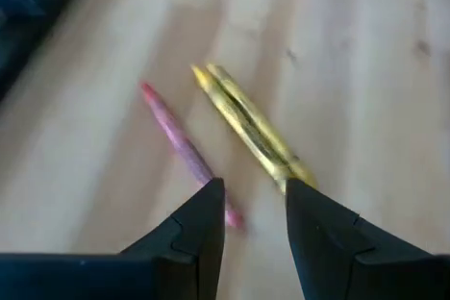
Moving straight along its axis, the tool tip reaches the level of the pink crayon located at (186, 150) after 2.2in.
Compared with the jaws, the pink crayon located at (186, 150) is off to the left.
